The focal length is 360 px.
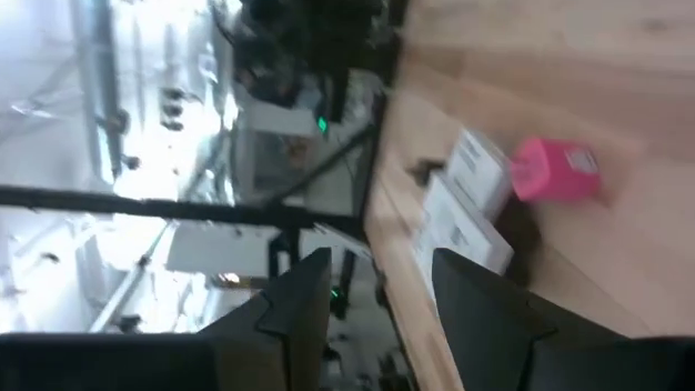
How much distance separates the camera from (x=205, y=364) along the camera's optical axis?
0.036m

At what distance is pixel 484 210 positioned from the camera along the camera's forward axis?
0.280m

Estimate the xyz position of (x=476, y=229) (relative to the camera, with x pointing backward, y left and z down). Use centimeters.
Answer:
(-25.5, -9.2, 2.4)

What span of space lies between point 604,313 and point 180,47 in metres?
4.065

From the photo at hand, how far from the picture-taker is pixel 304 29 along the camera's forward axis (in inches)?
22.07

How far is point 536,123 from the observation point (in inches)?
11.34

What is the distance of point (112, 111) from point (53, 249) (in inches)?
53.02

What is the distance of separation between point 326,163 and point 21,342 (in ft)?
2.441

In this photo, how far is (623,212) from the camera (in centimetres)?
20.8

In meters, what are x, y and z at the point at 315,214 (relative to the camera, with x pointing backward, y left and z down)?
(-0.821, 0.072, 0.044)

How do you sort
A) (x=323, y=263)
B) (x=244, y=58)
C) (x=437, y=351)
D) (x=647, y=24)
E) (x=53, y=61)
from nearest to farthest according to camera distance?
1. (x=323, y=263)
2. (x=647, y=24)
3. (x=437, y=351)
4. (x=244, y=58)
5. (x=53, y=61)

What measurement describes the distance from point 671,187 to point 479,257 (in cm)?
11.0

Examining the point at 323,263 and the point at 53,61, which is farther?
the point at 53,61

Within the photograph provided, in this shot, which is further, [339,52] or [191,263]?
[191,263]

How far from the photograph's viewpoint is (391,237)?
2.047ft

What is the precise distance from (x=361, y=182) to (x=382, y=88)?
0.214 m

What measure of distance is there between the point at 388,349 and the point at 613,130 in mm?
423

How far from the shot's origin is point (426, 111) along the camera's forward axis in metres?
0.521

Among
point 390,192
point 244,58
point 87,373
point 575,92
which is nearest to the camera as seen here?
point 87,373

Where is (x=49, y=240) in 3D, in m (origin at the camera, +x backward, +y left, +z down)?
(-3.018, 2.519, 0.380)

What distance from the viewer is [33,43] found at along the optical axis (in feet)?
8.939

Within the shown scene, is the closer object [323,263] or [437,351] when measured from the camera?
[323,263]

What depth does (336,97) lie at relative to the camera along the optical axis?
1182 mm
